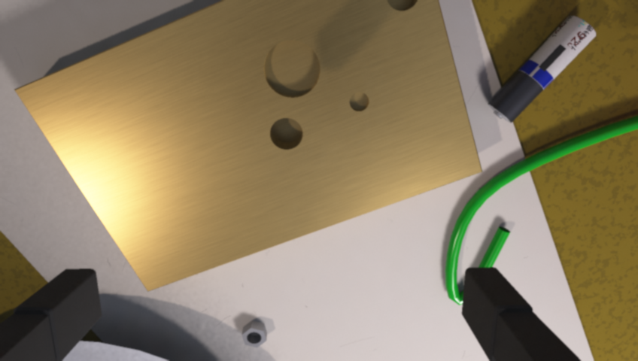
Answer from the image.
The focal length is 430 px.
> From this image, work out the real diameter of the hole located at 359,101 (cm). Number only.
0.8
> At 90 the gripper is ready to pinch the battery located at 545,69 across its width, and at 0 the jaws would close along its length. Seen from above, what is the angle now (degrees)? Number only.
51
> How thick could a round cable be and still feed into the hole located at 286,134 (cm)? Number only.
1.5
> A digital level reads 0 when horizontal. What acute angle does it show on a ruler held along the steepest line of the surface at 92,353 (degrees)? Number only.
26
